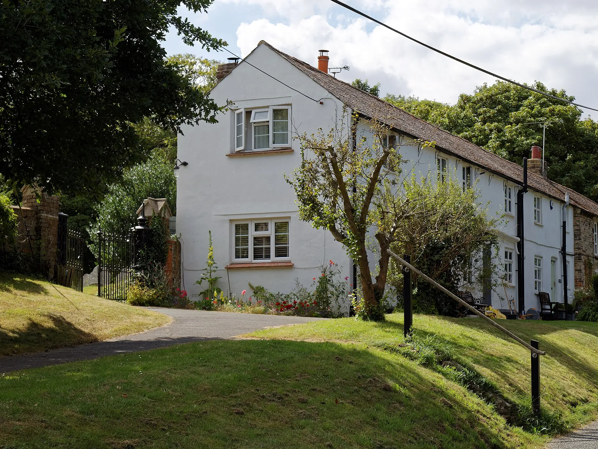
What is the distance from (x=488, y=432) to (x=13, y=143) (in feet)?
28.4

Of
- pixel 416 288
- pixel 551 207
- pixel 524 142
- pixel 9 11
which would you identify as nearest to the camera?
pixel 9 11

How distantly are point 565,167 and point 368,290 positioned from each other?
3648 cm

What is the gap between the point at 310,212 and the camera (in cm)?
1327

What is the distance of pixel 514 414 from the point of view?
391 inches

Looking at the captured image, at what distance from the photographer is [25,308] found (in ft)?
43.3

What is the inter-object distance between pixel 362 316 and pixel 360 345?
7.94 ft

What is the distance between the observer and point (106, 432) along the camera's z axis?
6.07 metres

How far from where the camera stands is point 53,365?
886 cm

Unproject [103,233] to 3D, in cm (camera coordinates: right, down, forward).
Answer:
(-728, 34, 2601)

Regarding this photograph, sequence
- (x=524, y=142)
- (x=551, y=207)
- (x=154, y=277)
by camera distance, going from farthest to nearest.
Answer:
(x=524, y=142)
(x=551, y=207)
(x=154, y=277)

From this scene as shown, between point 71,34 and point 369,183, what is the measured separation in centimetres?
572

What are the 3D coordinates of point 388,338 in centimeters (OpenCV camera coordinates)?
(148, 187, 1142)

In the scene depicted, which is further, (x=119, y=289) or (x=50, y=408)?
(x=119, y=289)

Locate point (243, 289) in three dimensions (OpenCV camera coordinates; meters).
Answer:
(-1.70, 1.98, 21.33)

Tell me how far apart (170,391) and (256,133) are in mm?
15416

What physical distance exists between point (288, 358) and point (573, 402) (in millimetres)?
5198

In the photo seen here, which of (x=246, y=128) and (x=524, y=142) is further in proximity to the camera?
(x=524, y=142)

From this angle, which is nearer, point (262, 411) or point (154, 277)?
point (262, 411)

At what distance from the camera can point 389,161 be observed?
544 inches

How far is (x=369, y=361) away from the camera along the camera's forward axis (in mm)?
9774

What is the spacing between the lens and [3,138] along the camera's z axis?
467 inches

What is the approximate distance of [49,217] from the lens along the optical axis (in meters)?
17.3
